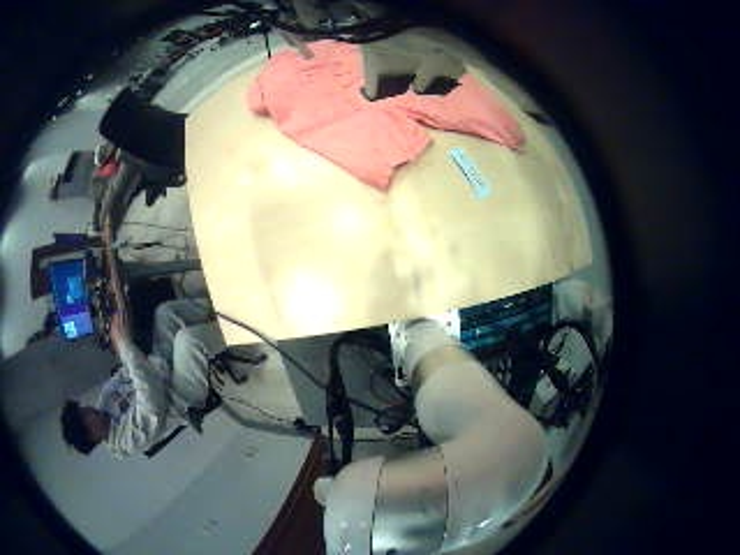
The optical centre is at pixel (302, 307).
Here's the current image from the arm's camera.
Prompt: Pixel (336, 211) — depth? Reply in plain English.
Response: The distance from the camera to pixel (336, 211) is 251 mm.

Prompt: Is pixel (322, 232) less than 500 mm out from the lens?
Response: Yes

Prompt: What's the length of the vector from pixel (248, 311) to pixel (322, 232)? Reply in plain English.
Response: Pixel (248, 311) and pixel (322, 232) are 217 mm apart.

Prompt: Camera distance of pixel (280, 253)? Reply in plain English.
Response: Measured from the camera, pixel (280, 253) is 301 mm away.

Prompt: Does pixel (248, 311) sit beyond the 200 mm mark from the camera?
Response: Yes

